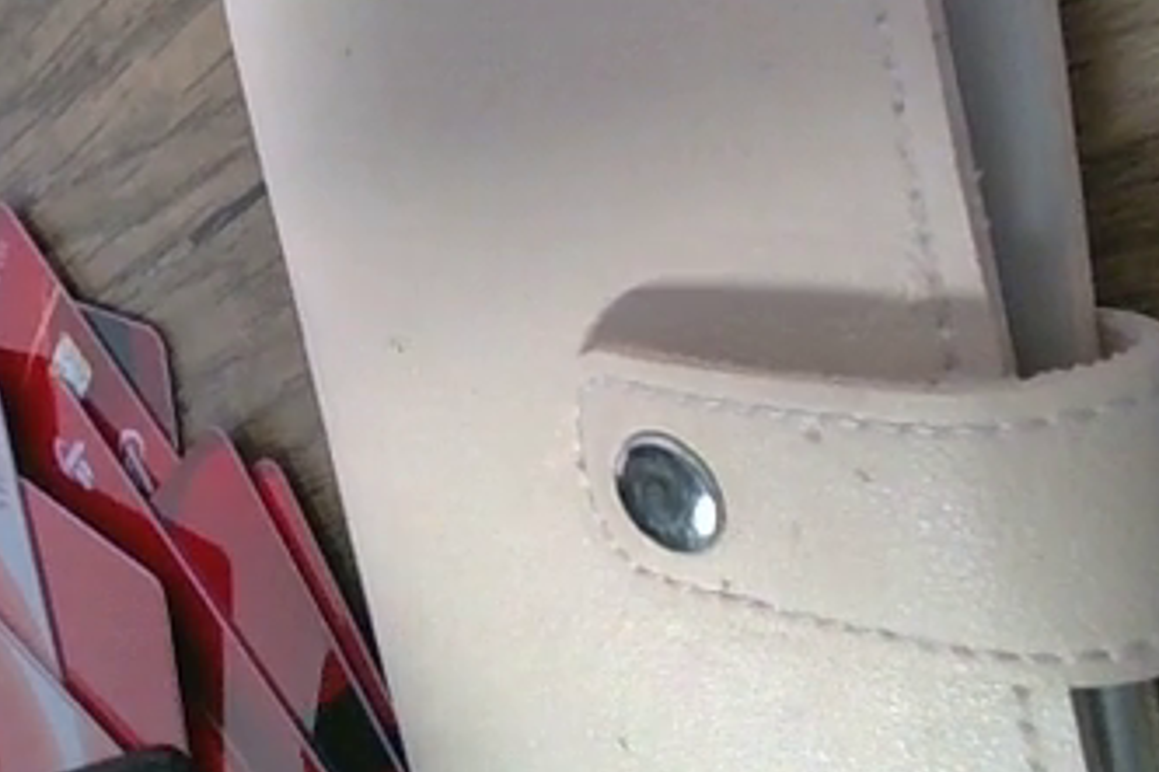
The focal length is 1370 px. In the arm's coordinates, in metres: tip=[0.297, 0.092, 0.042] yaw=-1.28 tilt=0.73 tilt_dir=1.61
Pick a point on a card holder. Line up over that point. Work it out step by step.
Card holder: at (752, 574)
Going straight down, the gripper lands at: (688, 608)
Error right in the image: about 0.006 m
Error up in the image: about 0.006 m
Image right, in the arm's axes = (cos(yaw), sin(yaw)) = (cos(-1.28), sin(-1.28)) = (0.287, -0.958)
Image up, in the arm's axes = (-sin(yaw), cos(yaw)) = (0.958, 0.287)
Move = error right * image right + error up * image up = 0.006 * (0.287, -0.958) + 0.006 * (0.958, 0.287) = (0.007, -0.004) m
New position = tip + move = (0.297, 0.092) + (0.007, -0.004) = (0.304, 0.088) m
Distance to move = sqrt(0.007^2 + (-0.004)^2) = 0.008 m
Lined up already (within 0.02 m)? 0.008 < 0.02, so yes
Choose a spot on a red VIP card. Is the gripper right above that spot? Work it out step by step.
Red VIP card: at (211, 504)
Going straight down, the gripper lands at: (688, 608)
Error right in the image: about -0.087 m
Error up in the image: about -0.029 m (measured parallel to the ground, though from here the point appears above the landing spot)
Image right, in the arm's axes = (cos(yaw), sin(yaw)) = (cos(-1.28), sin(-1.28)) = (0.287, -0.958)
Image up, in the arm's axes = (-sin(yaw), cos(yaw)) = (0.958, 0.287)
Move = error right * image right + error up * image up = -0.087 * (0.287, -0.958) + (-0.029) * (0.958, 0.287) = (-0.053, 0.075) m
New position = tip + move = (0.297, 0.092) + (-0.053, 0.075) = (0.244, 0.167) m
Distance to move = sqrt((-0.053)^2 + 0.075^2) = 0.092 m
Lined up (within 0.02 m)? 0.092 >= 0.02, so no
